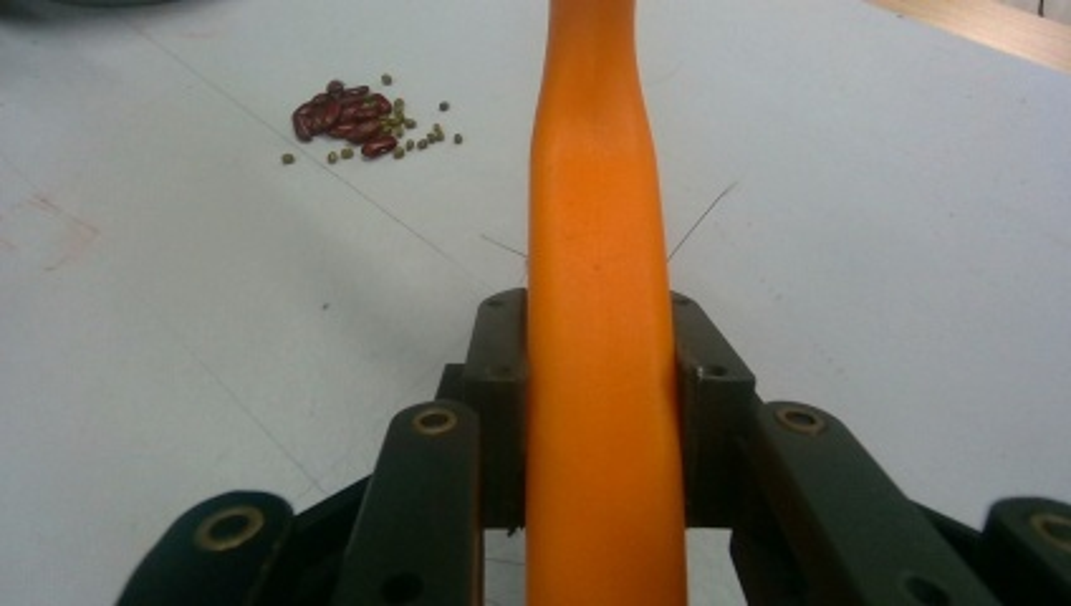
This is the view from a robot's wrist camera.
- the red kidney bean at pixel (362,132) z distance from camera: 10 inches.
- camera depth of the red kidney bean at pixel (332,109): 10 inches.
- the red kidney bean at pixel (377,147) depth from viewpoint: 10 inches.
